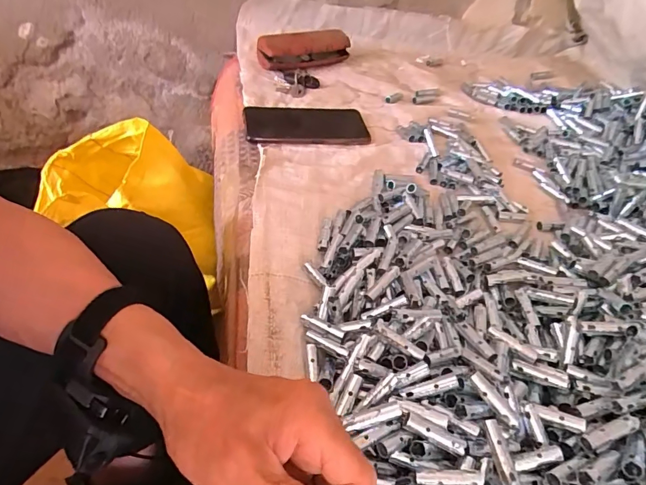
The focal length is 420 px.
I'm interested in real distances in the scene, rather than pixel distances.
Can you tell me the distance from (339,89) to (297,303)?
426 mm

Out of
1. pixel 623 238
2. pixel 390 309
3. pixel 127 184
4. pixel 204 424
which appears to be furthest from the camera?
pixel 127 184

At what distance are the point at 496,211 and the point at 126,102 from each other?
702mm

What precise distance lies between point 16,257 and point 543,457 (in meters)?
0.37

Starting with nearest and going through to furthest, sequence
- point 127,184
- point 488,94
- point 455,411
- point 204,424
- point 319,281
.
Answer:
point 204,424, point 455,411, point 319,281, point 127,184, point 488,94

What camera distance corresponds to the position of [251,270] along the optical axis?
37.2cm

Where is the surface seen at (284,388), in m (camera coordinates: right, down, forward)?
(-0.020, 0.074, 0.212)

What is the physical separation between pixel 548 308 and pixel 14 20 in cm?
86.8

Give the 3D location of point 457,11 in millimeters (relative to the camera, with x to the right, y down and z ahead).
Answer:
(250, -432, 785)

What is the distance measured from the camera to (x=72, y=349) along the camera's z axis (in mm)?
248

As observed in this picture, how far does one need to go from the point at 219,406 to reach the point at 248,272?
0.585ft

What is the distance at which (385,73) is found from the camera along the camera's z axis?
2.356ft

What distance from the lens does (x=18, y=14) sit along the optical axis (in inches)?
26.11

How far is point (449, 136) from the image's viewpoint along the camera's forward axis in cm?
59.3

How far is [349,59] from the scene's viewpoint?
72.8 cm

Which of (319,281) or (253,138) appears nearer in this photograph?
(319,281)

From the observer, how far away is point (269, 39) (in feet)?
2.16

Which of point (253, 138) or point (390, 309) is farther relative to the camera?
point (253, 138)

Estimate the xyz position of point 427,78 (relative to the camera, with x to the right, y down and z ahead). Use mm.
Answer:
(179, -281, 721)

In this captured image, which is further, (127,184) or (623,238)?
(127,184)

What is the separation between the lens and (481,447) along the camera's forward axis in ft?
0.93

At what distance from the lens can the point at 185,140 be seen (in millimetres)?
875

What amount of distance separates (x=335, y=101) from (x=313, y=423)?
0.52m
